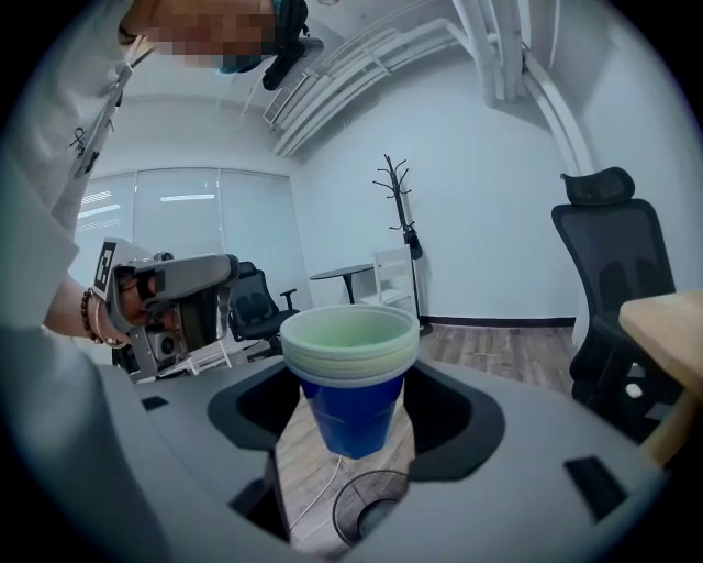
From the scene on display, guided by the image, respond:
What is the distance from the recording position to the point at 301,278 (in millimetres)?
2507

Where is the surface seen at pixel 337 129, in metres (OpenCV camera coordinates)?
(-0.215, -2.065, 1.830)

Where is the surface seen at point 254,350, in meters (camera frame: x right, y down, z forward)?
(-1.157, 0.845, 1.675)

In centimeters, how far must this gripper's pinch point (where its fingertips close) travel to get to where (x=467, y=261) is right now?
159.2

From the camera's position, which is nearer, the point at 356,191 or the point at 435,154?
the point at 435,154

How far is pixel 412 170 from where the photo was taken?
1.409 m

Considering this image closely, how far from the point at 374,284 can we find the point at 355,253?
458mm

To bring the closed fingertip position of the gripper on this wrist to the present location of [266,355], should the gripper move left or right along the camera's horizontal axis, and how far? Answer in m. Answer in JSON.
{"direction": "left", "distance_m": 0.761}

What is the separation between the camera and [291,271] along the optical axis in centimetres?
238.1

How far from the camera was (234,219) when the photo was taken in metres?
1.731

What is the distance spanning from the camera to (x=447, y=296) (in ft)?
4.913

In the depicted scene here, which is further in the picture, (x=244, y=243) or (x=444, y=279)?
(x=244, y=243)

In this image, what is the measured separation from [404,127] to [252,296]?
235.0 centimetres

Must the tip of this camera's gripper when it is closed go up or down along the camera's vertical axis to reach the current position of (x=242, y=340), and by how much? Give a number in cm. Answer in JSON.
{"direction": "down", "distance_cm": 44.8}

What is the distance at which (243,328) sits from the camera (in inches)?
41.12

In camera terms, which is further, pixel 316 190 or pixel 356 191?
pixel 316 190

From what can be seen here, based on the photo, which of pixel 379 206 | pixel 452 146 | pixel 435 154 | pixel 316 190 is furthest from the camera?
pixel 316 190

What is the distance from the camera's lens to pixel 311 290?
8.893ft

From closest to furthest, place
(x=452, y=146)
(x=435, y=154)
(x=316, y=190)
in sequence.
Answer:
(x=452, y=146)
(x=435, y=154)
(x=316, y=190)

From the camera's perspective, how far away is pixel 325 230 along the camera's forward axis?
7.672ft

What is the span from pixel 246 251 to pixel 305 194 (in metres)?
1.322

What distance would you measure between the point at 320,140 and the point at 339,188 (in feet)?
3.217

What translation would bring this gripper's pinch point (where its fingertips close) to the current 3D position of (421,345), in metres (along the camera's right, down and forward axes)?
(0.590, 0.529, 1.196)

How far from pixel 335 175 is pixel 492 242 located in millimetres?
1981

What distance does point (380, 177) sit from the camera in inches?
64.46

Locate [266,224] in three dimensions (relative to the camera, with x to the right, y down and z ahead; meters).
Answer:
(-1.198, -0.733, 2.070)

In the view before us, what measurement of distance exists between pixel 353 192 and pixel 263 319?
175.6 cm
